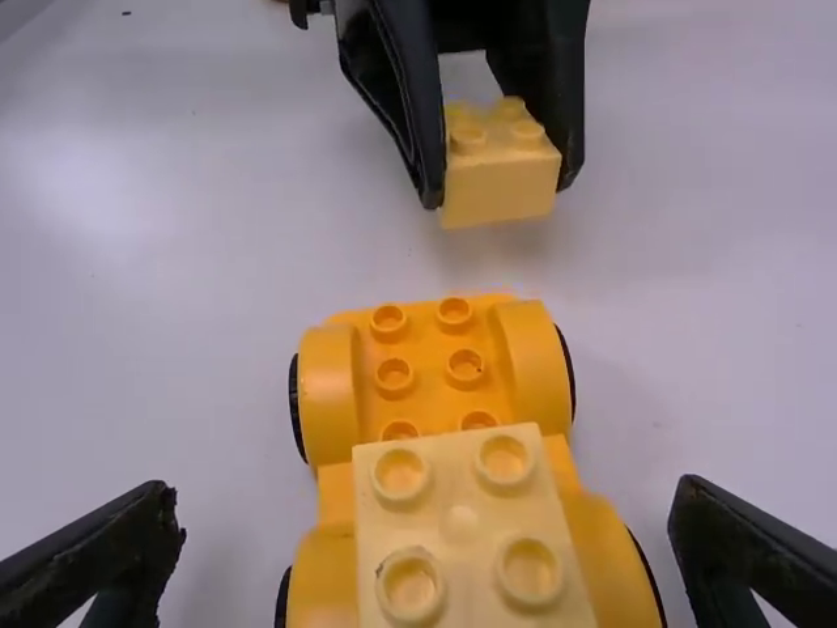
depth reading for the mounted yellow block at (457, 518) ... 7.6 cm
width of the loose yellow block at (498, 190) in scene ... 3.0 cm
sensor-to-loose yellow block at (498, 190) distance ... 13.8 cm
